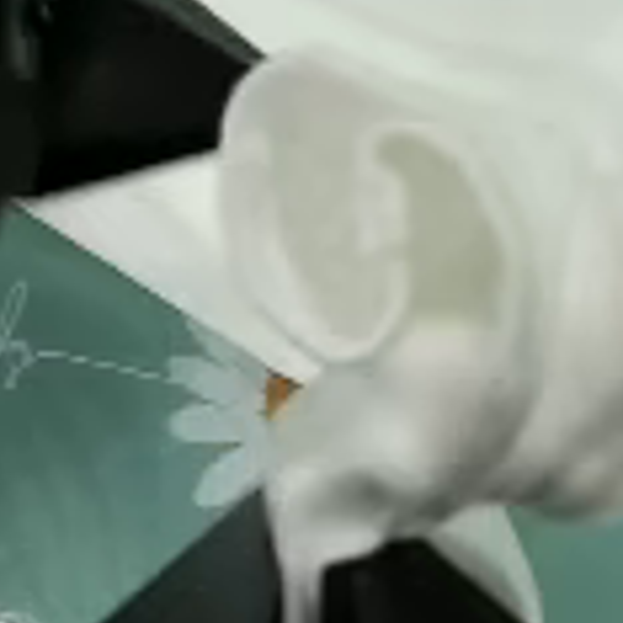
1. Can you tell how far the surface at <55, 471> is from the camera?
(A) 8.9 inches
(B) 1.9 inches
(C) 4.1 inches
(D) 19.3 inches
D
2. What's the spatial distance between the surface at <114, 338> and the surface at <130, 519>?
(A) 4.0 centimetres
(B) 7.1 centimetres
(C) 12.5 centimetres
B
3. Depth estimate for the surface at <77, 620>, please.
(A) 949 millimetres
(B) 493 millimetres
B
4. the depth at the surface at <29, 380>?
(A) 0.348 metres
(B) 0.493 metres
B
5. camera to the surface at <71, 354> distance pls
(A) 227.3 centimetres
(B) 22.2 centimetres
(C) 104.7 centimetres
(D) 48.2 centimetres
D
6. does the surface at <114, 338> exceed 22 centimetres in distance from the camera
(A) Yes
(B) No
A
